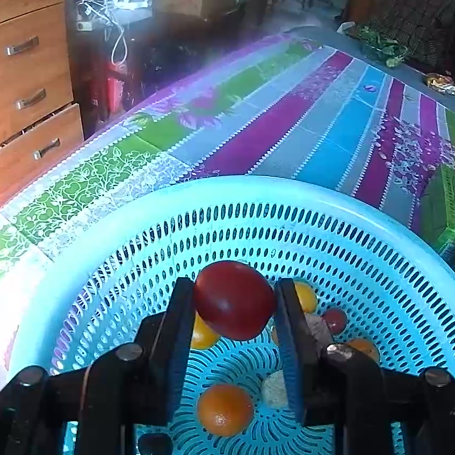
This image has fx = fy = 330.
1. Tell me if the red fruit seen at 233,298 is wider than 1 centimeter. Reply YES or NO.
YES.
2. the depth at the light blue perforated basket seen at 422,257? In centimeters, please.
26.3 centimeters.
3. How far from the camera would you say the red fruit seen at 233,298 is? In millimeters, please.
106 millimeters.
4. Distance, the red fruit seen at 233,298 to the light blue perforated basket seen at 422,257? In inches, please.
9.2 inches.
